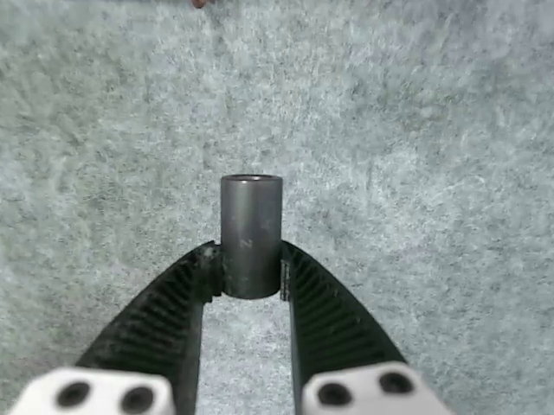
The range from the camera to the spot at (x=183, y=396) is 8.0 centimetres.
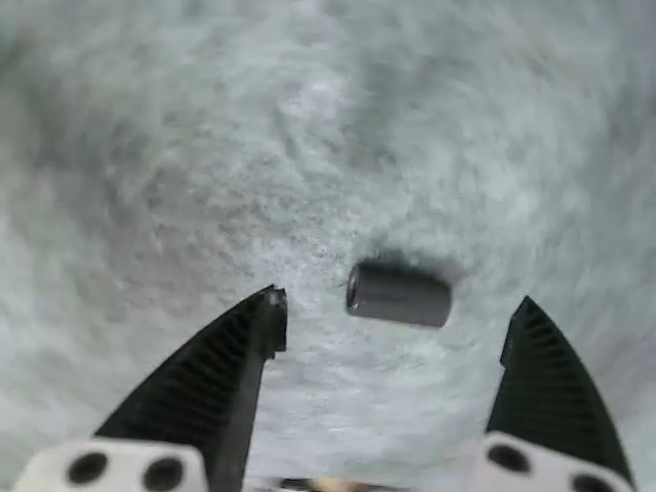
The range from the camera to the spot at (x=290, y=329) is 19.2 centimetres.
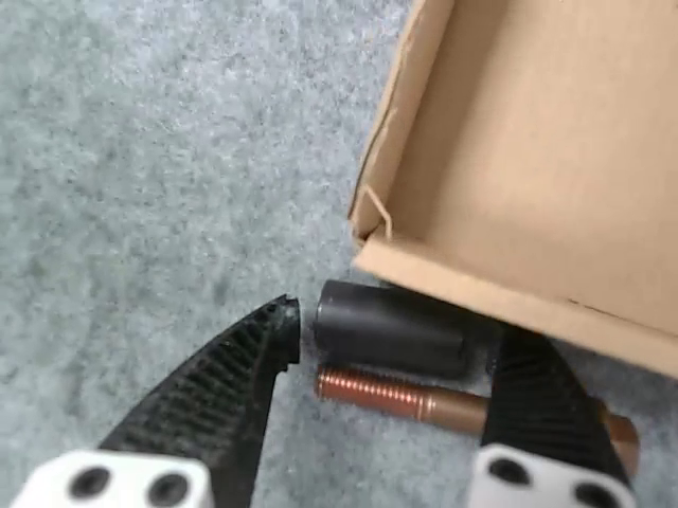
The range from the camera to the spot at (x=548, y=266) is 12.0 centimetres.
